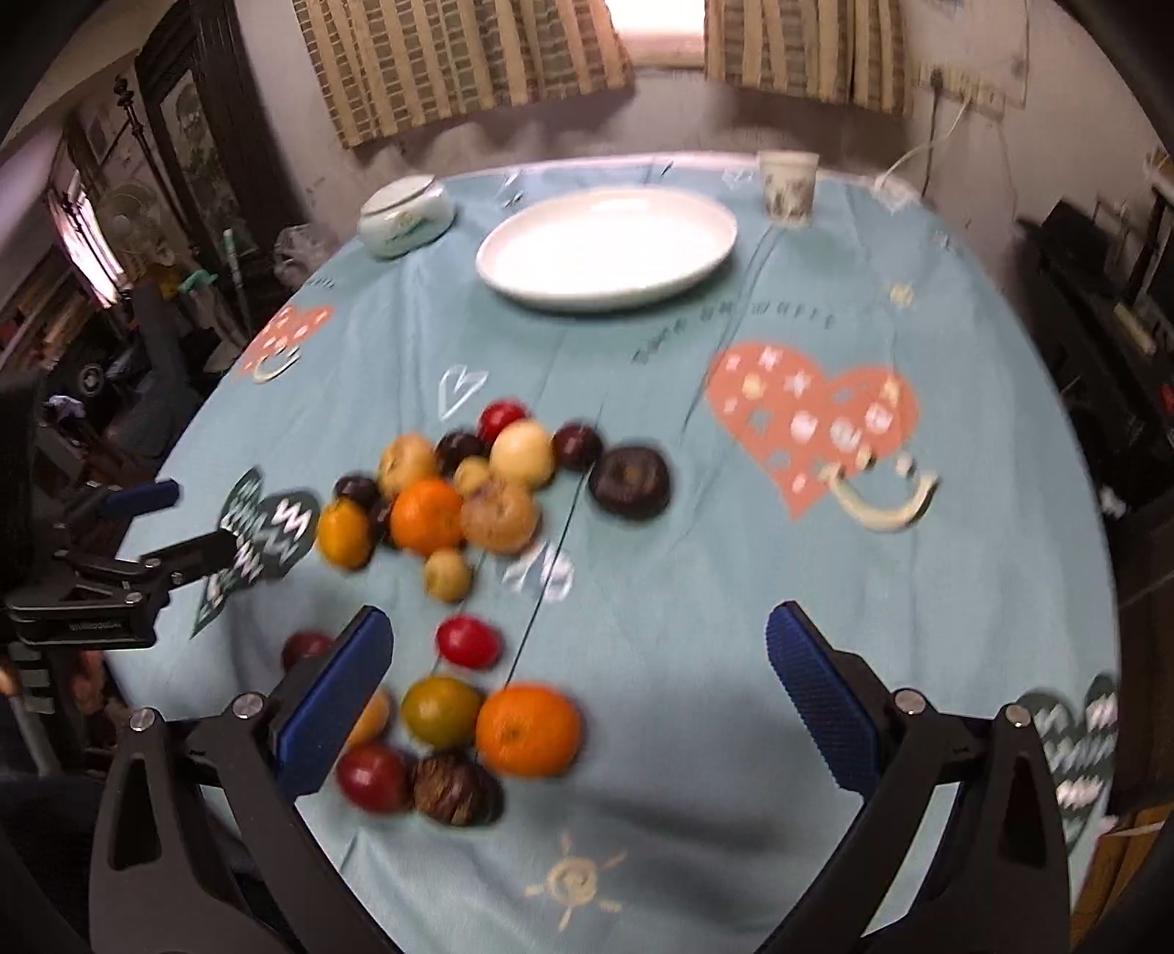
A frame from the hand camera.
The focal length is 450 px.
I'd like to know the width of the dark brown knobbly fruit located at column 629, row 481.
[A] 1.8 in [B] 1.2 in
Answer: A
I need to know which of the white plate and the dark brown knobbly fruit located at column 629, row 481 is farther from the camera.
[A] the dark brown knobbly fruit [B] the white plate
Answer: B
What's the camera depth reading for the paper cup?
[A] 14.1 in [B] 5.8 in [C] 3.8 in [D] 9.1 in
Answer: A
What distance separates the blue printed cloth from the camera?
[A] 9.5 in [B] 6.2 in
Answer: B
